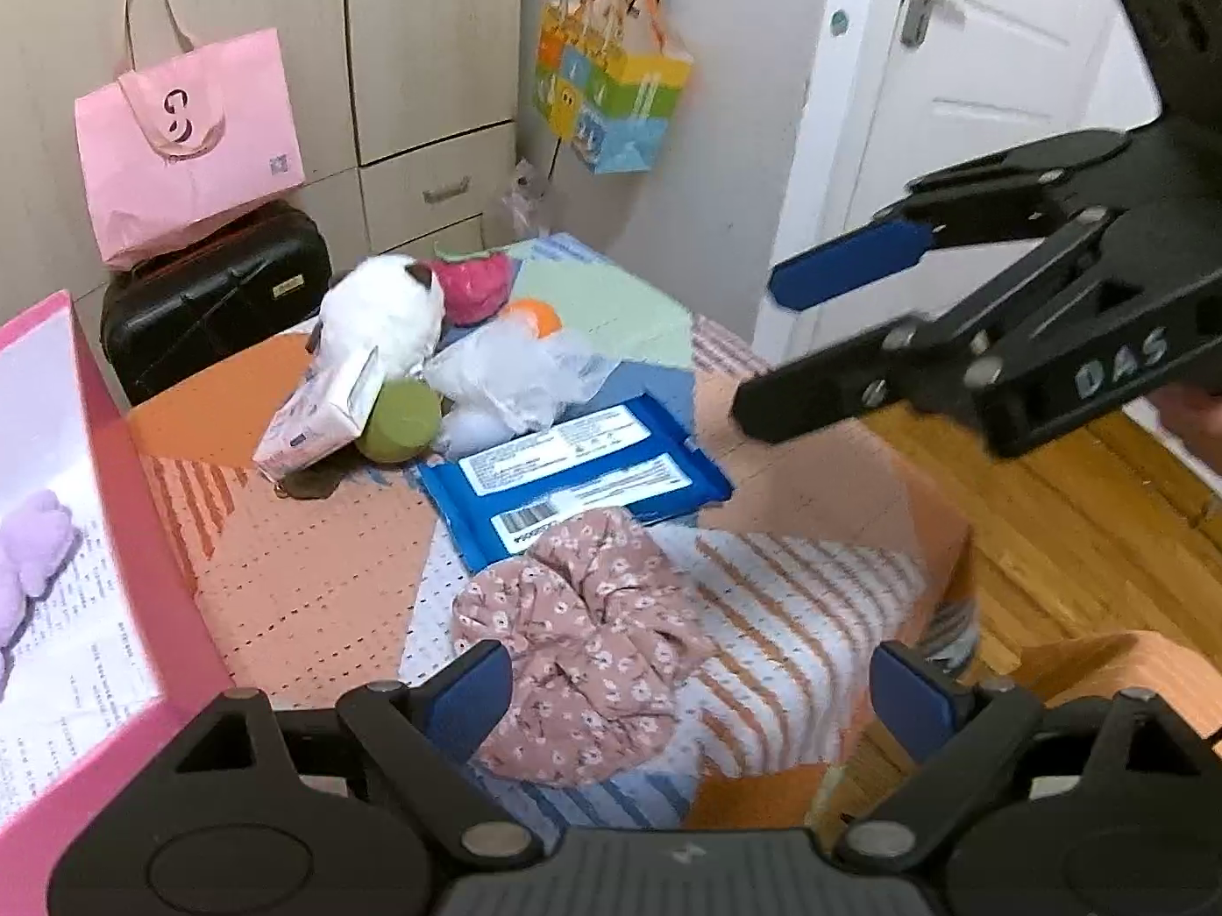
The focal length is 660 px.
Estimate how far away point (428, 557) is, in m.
0.283
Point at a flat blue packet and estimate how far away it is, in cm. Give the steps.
Pixel: (581, 483)
Endpoints: (449, 528), (693, 444)
Apparent span = √((693 − 449)² + (528 − 444)²) = 258 px
Actual span ≈ 12.6 cm
Depth = focal length × actual span ÷ apparent span = 660 × 12.6 ÷ 258 = 32.2 cm
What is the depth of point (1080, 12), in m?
0.861
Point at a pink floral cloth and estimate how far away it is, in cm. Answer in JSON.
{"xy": [581, 649], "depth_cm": 22.1}
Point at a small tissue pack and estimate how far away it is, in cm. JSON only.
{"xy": [323, 417], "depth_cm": 26.0}
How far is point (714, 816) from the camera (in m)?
0.229
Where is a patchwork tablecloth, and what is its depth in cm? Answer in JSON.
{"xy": [327, 562], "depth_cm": 27.1}
